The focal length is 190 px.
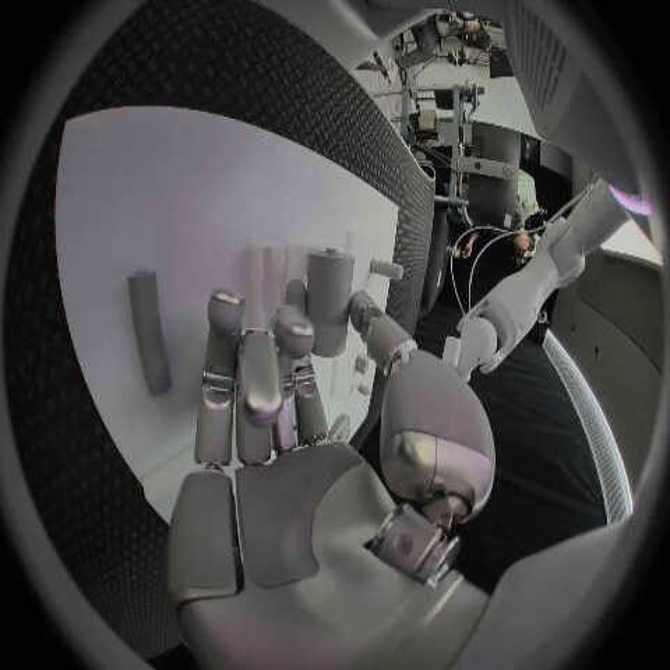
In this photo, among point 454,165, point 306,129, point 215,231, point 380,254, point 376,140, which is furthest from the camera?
point 454,165

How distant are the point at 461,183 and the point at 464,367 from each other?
110.9 cm

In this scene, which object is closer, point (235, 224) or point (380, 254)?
point (235, 224)

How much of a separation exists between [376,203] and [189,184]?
22.2 cm

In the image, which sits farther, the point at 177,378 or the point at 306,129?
the point at 306,129

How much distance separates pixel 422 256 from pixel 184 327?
23.85 inches

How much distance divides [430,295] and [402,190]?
4.170 feet

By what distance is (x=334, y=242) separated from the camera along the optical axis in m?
0.178

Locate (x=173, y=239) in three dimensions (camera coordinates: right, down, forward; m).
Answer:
(-0.083, -0.040, 0.075)

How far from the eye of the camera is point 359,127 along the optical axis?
16.4 cm

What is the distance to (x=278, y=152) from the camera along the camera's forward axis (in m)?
0.107

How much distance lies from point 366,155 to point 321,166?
0.091 m

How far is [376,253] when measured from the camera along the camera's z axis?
25.6 cm

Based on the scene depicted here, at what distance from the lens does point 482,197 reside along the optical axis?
776 mm

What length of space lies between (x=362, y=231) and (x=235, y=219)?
156 millimetres

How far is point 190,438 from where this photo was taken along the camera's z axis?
10.5 cm

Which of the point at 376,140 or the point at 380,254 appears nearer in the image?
the point at 376,140

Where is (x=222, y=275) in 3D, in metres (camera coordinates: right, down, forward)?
(-0.066, -0.029, 0.103)

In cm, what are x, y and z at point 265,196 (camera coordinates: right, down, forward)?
(-4.3, -7.5, 11.1)

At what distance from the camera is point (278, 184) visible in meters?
0.115

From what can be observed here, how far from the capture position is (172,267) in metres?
0.078

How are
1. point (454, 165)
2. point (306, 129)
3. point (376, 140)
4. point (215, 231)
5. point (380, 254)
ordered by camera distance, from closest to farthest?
point (215, 231)
point (306, 129)
point (376, 140)
point (380, 254)
point (454, 165)

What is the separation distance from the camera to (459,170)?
786 mm
